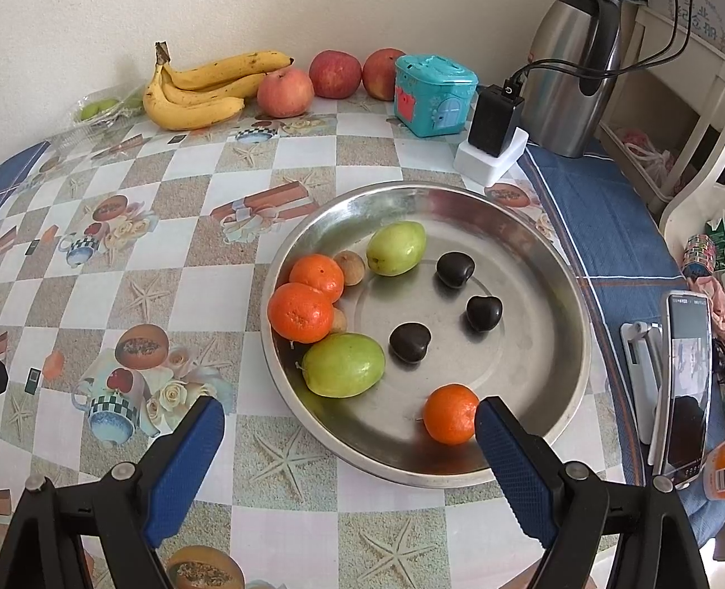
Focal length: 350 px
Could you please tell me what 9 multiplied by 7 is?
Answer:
9 multiplied by 7 is 63.
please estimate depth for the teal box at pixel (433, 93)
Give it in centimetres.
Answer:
31.5 cm.
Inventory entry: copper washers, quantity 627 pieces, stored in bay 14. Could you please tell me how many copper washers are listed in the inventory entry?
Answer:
The entry lists 627 copper washers.
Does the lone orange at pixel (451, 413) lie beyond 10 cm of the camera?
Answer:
Yep.
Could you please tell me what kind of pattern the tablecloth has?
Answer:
The tablecloth has a checkered pattern decorated with printed starfish, cups and flowers.
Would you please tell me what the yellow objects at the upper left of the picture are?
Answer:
They are a bunch of bananas.
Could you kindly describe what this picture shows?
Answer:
A two-fingered gripper is held over a table with a round metal tray of assorted fruit, while bananas, apples, a teal container and a steel flask sit toward the back.
